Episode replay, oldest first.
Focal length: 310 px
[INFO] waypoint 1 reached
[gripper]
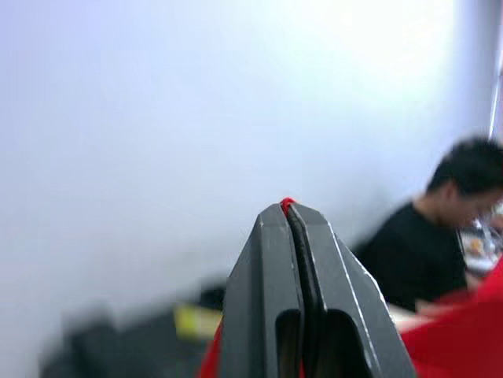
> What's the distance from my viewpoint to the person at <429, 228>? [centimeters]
95.0
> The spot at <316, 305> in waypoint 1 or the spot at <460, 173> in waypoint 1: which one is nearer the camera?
spot at <316, 305> in waypoint 1
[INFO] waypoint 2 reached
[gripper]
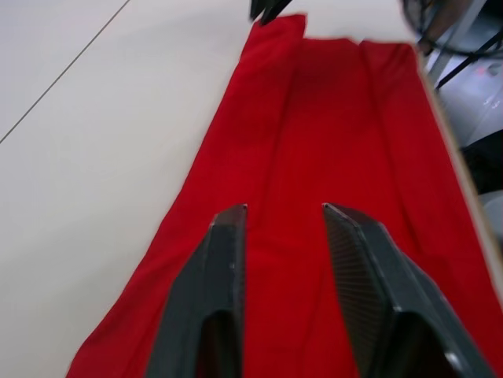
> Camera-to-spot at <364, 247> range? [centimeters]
6.7
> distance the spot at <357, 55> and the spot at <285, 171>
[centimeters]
21.0
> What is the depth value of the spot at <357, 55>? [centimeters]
36.6
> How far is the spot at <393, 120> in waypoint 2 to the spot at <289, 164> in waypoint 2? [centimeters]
12.0
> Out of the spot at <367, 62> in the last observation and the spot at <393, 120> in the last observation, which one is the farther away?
spot at <367, 62> in the last observation
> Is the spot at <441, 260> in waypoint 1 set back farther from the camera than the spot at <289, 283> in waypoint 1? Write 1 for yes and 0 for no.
1
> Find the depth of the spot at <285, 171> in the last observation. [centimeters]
25.1
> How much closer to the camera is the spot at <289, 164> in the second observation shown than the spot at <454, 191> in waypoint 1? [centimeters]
63.1
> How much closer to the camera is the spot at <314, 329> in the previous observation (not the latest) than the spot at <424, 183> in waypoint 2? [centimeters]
18.4
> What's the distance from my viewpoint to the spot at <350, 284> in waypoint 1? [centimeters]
6.4
